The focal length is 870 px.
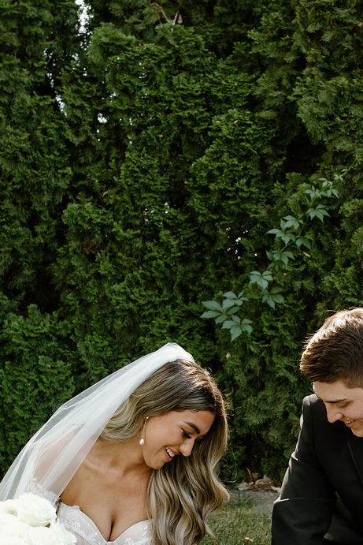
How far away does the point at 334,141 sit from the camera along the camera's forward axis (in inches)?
246

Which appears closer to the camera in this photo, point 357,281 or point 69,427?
point 69,427

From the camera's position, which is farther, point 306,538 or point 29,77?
point 29,77

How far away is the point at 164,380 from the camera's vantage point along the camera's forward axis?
148 inches

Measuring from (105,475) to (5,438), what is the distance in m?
3.04

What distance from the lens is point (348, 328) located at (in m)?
3.08

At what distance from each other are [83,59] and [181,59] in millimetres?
768

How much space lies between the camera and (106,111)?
22.4 feet

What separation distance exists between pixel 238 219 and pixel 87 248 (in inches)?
47.0

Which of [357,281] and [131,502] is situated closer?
[131,502]

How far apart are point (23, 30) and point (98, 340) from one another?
94.4 inches

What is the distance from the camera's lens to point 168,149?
670 centimetres

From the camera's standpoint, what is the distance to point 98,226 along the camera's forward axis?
22.0 ft

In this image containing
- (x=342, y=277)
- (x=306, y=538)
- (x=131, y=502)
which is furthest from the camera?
(x=342, y=277)

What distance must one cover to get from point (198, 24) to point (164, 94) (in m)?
0.74

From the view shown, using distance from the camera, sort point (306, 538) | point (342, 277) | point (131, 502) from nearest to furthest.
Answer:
point (306, 538) → point (131, 502) → point (342, 277)

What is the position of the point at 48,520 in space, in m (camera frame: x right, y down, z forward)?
(-0.49, 0.91, 3.19)

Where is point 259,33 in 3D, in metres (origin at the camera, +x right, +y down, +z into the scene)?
(0.59, -1.76, 6.60)

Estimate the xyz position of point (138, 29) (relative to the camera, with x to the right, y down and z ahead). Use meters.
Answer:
(-0.32, -1.86, 6.94)

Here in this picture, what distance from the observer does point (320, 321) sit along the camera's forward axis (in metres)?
6.29

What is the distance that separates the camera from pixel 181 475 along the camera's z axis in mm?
3897

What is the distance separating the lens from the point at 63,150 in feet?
22.5

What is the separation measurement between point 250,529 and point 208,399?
7.40 ft
